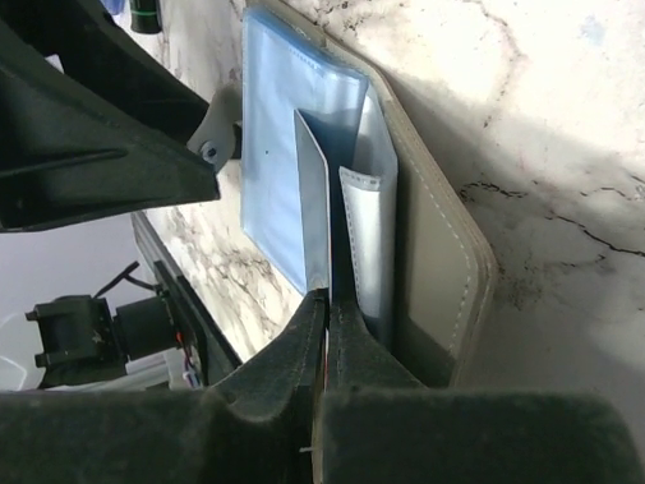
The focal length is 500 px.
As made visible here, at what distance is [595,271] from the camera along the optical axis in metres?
0.091

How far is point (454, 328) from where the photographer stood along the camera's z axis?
11.6 centimetres

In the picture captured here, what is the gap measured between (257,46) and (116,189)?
0.077m

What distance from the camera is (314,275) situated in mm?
171

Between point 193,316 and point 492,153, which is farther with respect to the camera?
point 193,316

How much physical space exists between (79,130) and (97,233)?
2.193ft

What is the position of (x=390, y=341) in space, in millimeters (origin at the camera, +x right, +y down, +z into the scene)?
(19, 28, 140)

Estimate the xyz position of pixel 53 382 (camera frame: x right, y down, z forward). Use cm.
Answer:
(-26.0, 13.6, 49.9)

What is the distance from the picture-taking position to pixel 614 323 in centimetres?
9.0

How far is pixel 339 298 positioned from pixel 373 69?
6.3 cm

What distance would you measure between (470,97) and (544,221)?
32 mm

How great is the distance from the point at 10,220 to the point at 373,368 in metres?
0.162

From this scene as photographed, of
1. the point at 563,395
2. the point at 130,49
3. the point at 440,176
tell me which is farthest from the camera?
the point at 130,49

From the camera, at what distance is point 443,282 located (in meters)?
0.116

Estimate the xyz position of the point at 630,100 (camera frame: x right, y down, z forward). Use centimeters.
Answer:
(5.0, -2.3, 7.7)

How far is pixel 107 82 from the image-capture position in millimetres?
225

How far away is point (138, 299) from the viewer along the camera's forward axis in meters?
0.638

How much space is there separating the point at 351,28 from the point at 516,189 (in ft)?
0.234

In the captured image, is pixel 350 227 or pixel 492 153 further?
pixel 350 227

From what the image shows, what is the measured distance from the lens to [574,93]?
8.6 centimetres

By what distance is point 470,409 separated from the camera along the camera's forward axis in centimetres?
3.2

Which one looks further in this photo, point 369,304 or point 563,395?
point 369,304

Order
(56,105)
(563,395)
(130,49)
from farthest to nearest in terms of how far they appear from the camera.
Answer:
(130,49)
(56,105)
(563,395)
